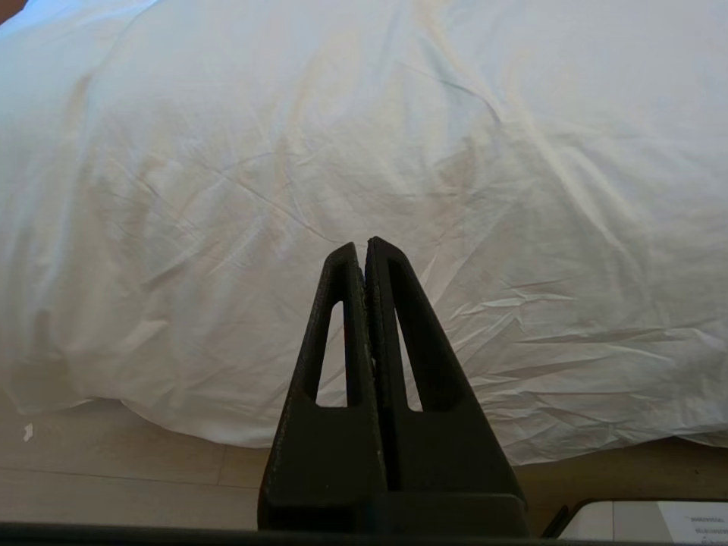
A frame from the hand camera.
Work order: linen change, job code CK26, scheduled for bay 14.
> Are the camera and the spot at (280, 114) separated by more than 70 centimetres? Return a boolean.
false
> At what distance from the camera does the duvet at (319, 151) appear? No need to be exact. Spell it out.
forty-one centimetres
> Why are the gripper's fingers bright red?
They aren't red; they're black.
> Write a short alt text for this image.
A black gripper with its fingers together in front of rumpled white fabric above a wood-look floor.
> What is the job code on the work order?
CK26
> What's the camera depth reading for the spot at (308, 282)? No need to be exact. Spell it out.
forty-three centimetres
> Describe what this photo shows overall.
A black two-fingered gripper points toward a large piece of wrinkled white fabric that fills most of the view. Below the fabric is a strip of wood-look floor, and part of a pale object with a printed label shows in the bottom right corner.
> Can you tell how far the spot at (117, 519) is from the camera? No need to be exact. Spell it out.
seventy-two centimetres
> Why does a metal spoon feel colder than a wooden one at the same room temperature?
Metal conducts heat away from your hand faster than wood does.
